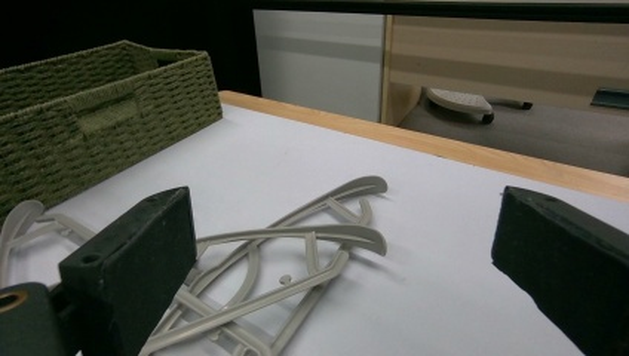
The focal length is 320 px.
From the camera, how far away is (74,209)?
403 mm

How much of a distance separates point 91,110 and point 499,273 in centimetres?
52.2

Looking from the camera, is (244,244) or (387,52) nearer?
(244,244)

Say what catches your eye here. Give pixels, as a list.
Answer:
- hangers [297,238]

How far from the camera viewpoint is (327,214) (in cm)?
37.0

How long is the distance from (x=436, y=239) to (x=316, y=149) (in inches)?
9.03

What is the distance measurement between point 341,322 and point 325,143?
0.30m

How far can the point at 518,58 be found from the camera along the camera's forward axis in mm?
1180

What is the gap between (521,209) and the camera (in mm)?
81

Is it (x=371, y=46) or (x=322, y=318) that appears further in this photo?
(x=371, y=46)

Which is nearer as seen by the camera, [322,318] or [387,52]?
[322,318]

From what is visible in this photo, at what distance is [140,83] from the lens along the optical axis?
0.46m

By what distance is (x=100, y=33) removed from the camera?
1.12 metres

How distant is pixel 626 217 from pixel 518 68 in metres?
1.07

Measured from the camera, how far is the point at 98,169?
0.44m

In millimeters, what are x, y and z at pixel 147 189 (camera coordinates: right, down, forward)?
(-224, 14, 434)

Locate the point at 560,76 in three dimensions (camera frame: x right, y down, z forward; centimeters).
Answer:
(88.3, -36.7, 114.2)

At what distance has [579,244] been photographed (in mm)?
66
